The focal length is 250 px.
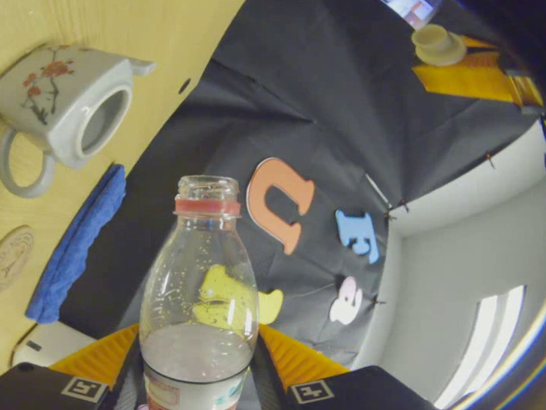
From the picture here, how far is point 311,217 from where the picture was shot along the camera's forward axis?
1.03 metres

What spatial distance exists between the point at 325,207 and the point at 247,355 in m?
1.05

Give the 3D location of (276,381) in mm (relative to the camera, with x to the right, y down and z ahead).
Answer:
(8, 77, 73)

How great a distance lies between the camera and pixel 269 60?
73.9cm

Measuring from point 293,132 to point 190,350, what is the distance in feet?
3.66

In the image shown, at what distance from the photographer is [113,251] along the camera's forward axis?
519 mm

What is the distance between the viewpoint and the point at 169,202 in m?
0.65

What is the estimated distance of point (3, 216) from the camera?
0.11m

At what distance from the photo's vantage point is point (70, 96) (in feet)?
0.20

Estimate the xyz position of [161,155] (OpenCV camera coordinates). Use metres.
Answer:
(-0.327, -0.176, 0.668)

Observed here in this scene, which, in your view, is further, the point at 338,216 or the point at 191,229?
the point at 338,216

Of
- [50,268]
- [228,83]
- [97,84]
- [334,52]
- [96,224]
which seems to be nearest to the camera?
[97,84]

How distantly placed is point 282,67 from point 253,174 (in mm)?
468

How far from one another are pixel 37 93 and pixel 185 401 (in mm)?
175

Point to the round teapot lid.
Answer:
(436,43)

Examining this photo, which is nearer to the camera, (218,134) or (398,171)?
(218,134)

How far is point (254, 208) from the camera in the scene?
0.84m

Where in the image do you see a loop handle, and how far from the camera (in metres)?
[4, 163], 0.058 metres

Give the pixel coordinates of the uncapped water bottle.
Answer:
[200,318]

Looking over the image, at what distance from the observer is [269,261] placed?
0.82m
